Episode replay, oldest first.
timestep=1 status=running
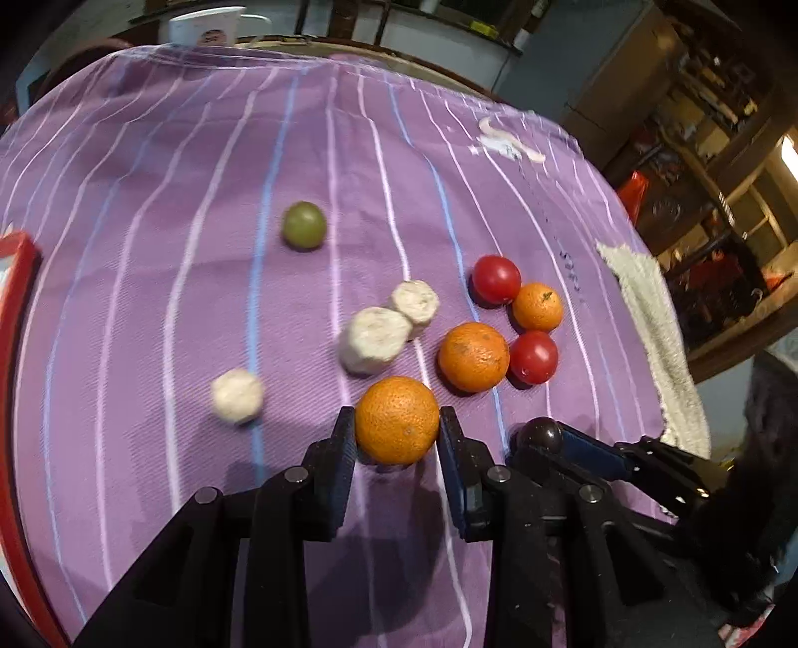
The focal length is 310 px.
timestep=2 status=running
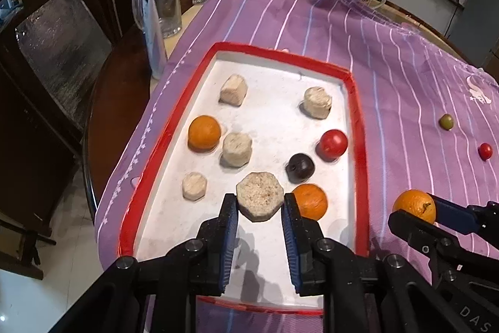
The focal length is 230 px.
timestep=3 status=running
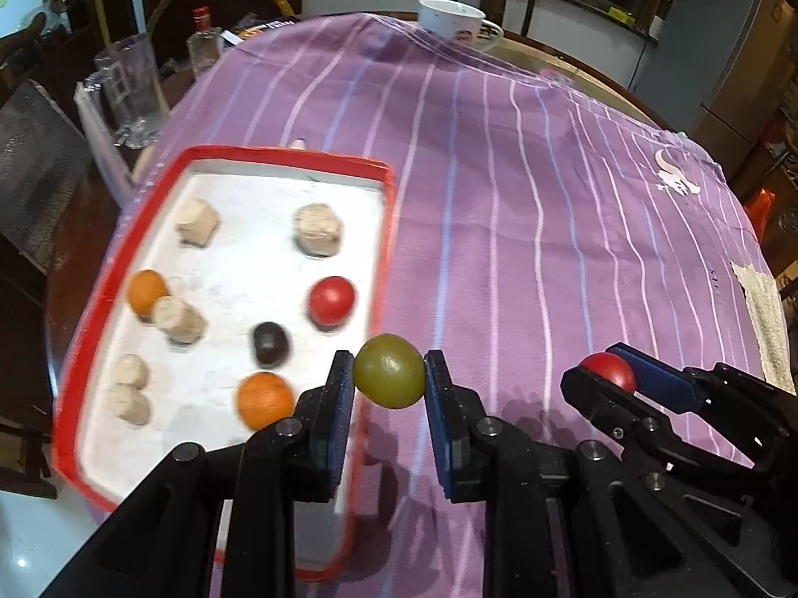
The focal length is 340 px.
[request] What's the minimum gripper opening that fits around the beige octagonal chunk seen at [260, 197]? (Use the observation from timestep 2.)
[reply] Maybe 2.5 cm.
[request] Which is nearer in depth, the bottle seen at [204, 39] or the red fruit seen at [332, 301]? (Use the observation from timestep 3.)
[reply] The nearer one is the red fruit.
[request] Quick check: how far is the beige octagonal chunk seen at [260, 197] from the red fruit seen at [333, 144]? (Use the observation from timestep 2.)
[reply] Estimated: 14.7 cm.
